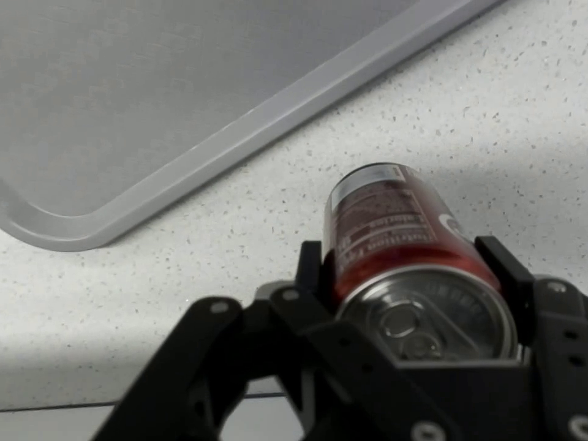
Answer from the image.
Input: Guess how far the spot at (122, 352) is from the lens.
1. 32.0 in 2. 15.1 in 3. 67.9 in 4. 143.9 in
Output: 2
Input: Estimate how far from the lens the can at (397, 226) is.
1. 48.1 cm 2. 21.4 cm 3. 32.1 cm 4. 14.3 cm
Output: 4
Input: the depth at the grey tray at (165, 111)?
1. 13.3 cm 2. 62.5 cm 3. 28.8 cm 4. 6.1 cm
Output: 3
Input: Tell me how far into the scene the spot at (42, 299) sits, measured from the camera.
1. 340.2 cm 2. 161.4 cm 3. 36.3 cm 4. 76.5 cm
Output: 3
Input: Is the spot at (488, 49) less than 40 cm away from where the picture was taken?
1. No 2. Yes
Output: 2
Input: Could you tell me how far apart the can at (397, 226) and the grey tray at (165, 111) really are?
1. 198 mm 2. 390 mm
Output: 1
